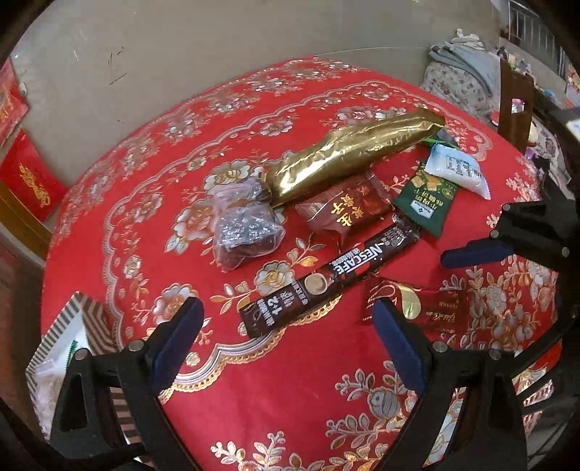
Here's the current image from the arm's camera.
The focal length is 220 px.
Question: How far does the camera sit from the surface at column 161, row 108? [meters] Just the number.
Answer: 0.421

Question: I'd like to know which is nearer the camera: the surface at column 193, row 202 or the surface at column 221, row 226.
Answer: surface at column 221, row 226

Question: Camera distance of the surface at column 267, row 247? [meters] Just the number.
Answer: 0.151

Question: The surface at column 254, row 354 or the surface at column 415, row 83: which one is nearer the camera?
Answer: surface at column 254, row 354

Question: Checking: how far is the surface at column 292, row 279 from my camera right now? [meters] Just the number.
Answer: 0.159

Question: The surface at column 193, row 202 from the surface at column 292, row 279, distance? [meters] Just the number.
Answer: 0.137

